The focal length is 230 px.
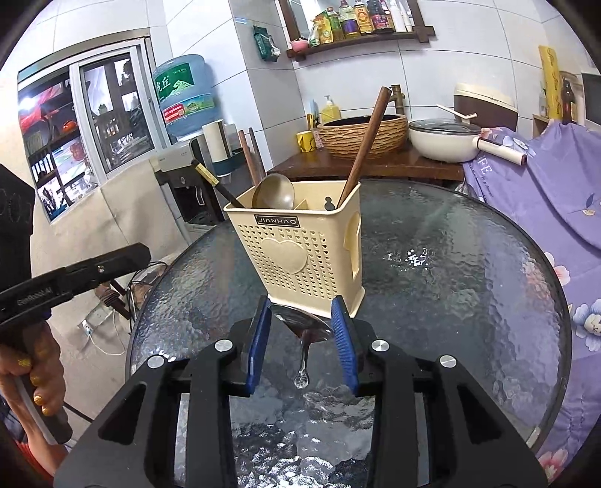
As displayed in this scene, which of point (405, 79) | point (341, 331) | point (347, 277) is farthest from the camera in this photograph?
point (405, 79)

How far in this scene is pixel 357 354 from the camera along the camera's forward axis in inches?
2.94

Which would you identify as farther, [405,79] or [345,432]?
[405,79]

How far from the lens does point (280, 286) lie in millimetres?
306

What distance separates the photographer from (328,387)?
0.209 metres

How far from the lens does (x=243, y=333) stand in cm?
9.0

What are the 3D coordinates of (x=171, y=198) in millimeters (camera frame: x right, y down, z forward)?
(-690, -239, 1089)

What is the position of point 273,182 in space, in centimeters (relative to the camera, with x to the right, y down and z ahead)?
(-2.9, -6.6, 24.5)

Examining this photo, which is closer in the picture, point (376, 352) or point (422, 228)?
point (376, 352)

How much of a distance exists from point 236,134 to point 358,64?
730 millimetres

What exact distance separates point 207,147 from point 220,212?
0.999 ft

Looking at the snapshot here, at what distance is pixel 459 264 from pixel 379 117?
259 millimetres

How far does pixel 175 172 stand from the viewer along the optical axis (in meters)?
0.950

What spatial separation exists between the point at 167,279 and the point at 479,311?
0.578m

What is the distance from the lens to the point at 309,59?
3.202 feet

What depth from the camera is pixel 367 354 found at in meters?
0.075

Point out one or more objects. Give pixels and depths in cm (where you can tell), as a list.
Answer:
- cream perforated utensil holder (300, 248): 23.3 cm
- metal spoon (303, 324)

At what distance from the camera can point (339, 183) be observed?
245 millimetres
